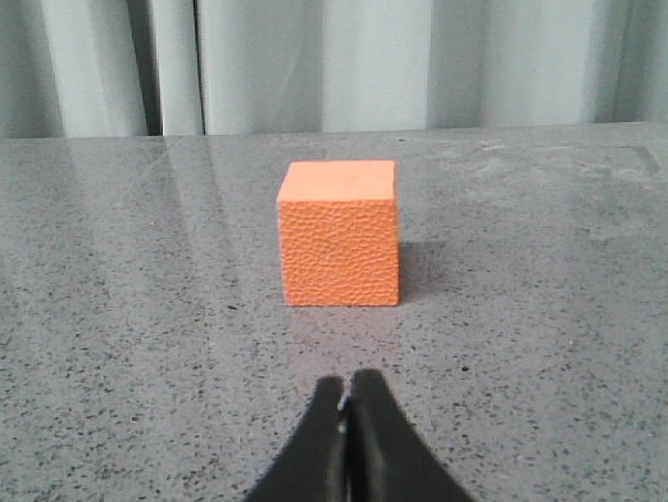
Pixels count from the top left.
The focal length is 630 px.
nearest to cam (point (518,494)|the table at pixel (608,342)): point (518,494)
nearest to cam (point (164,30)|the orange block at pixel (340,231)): orange block at pixel (340,231)
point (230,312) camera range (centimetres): 33
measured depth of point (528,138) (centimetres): 60
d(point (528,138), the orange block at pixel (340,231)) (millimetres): 359
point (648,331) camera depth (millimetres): 299
